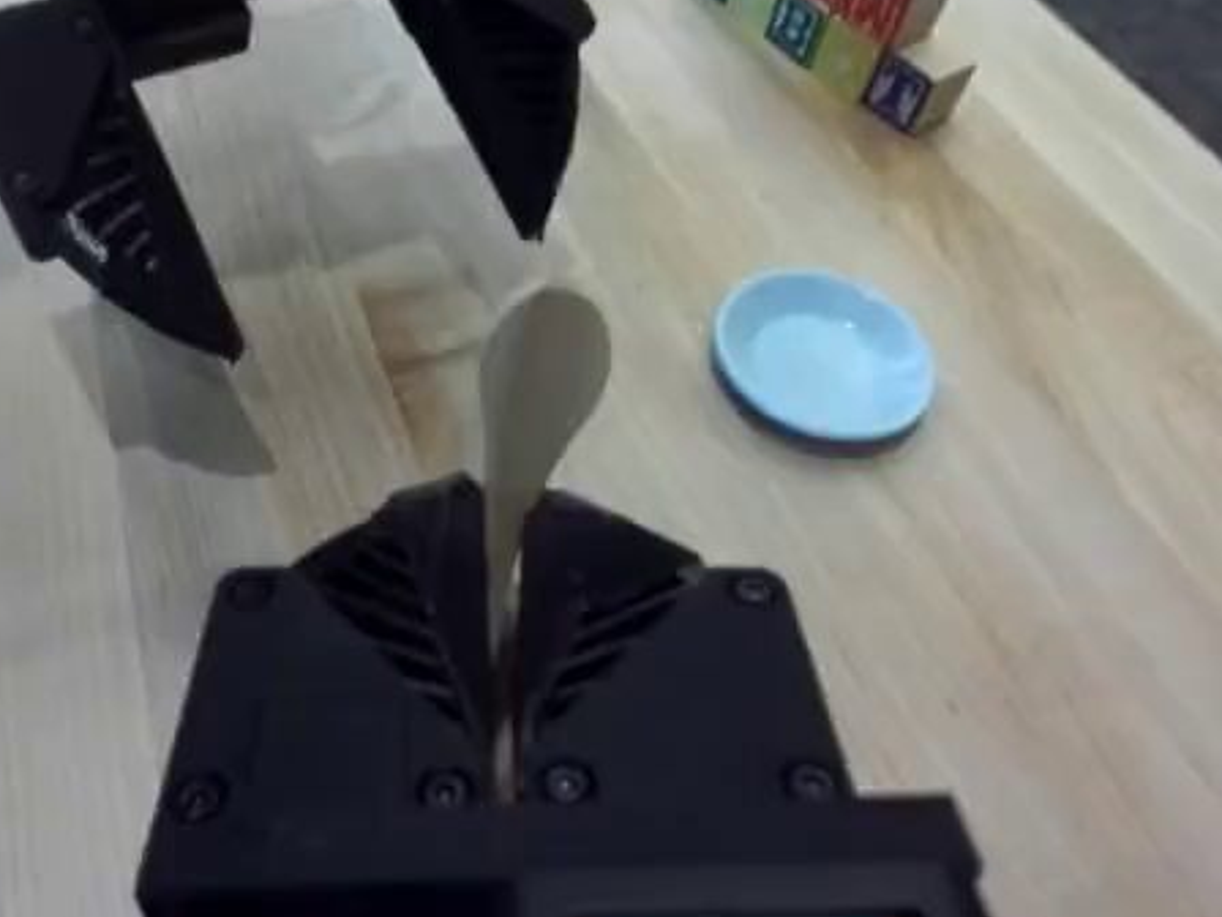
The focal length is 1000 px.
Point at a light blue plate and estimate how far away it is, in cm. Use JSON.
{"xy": [822, 353], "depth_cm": 36.3}
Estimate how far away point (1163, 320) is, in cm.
39.5
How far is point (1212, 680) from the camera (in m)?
0.301
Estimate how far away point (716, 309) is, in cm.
37.7
